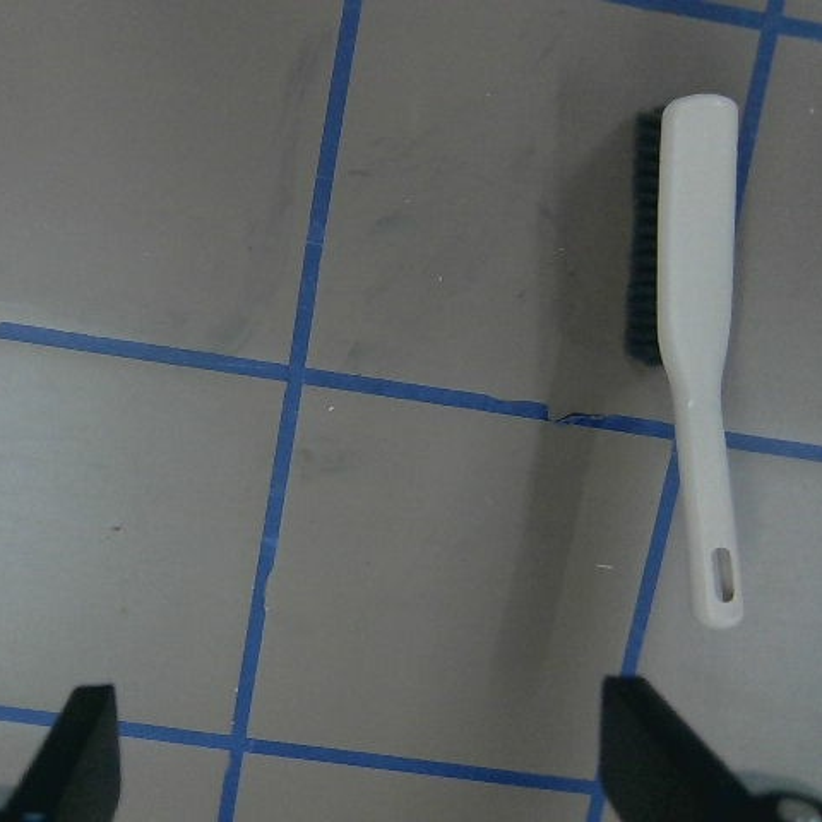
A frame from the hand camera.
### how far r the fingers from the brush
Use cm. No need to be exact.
37 centimetres

